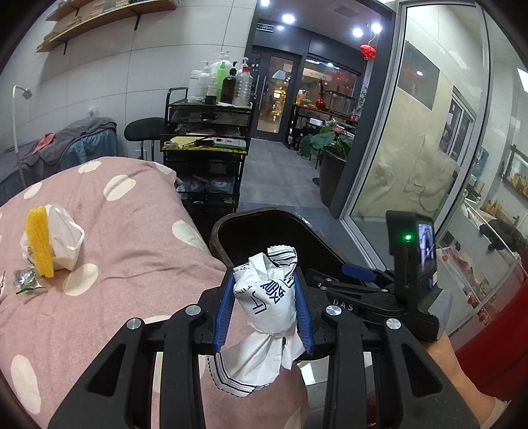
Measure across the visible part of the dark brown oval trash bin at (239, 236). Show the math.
Actual size ≈ 22.7 cm
Edges: (211, 232), (330, 246)
Apparent size = sqrt((330 - 211)^2 + (246 - 232)^2) = 120 px
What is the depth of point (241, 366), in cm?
8.2
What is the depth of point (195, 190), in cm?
81.8
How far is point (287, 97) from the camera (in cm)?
369.4
